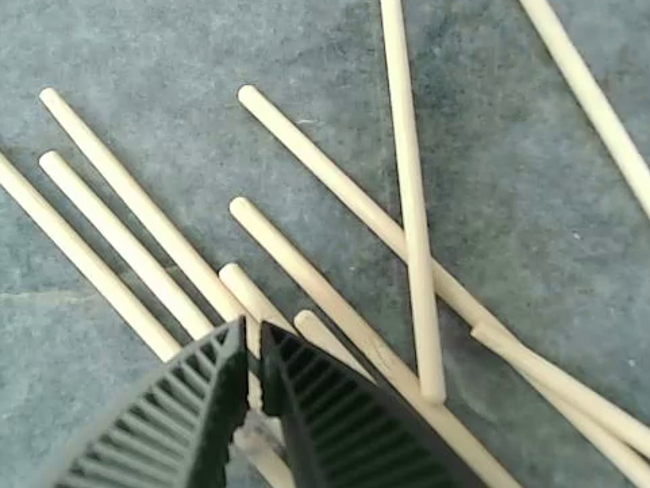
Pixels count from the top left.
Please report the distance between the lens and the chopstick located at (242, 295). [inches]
5.8
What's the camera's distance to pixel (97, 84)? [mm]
162
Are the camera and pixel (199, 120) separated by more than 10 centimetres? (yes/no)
Yes
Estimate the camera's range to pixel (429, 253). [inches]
6.0
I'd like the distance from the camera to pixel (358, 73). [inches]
6.6
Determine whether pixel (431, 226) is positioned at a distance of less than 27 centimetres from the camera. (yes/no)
Yes
